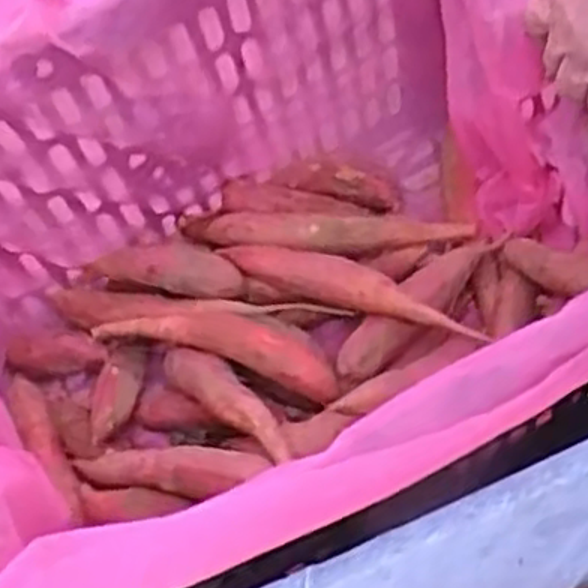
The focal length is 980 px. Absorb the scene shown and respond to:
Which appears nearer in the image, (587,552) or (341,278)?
(587,552)

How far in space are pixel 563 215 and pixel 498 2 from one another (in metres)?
0.180

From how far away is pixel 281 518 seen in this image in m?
0.464

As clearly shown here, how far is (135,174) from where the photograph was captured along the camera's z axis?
2.387 ft

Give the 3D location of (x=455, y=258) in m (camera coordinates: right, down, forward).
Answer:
(0.121, -0.026, 0.736)

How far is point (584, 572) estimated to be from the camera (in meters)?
0.534

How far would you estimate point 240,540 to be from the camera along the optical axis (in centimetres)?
46.4

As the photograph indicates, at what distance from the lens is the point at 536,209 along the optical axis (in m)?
0.739

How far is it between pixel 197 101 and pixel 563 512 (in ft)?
1.240

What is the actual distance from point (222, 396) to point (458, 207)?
0.821 feet

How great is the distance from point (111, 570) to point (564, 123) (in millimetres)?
402

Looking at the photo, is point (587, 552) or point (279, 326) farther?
point (279, 326)

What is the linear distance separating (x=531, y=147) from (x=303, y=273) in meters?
0.187

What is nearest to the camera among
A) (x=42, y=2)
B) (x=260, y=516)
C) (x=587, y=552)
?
(x=260, y=516)

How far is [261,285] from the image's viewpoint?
731 mm

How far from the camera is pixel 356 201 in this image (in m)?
0.784

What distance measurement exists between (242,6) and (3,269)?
0.859ft

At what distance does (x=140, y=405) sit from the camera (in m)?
0.750

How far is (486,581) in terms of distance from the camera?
51.1 centimetres

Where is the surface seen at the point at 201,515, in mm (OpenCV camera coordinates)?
(-44, 105, 465)

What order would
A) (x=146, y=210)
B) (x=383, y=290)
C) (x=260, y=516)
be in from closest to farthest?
(x=260, y=516) < (x=383, y=290) < (x=146, y=210)

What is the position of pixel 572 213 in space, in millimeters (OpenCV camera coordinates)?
(203, -58, 716)

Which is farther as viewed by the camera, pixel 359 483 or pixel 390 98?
pixel 390 98
